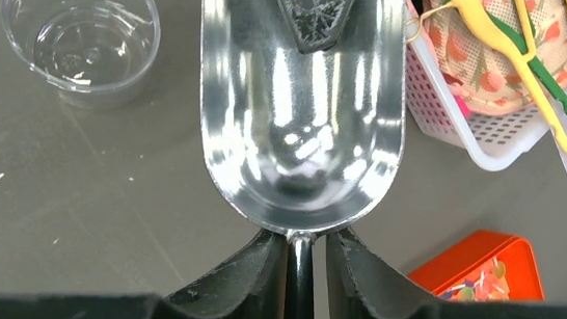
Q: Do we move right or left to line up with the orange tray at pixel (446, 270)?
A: Should be right.
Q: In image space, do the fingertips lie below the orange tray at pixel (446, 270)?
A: No.
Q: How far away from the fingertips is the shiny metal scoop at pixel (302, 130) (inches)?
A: 1.5 in from the fingertips.
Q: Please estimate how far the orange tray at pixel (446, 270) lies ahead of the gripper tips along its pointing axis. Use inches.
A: It's 4.8 in.
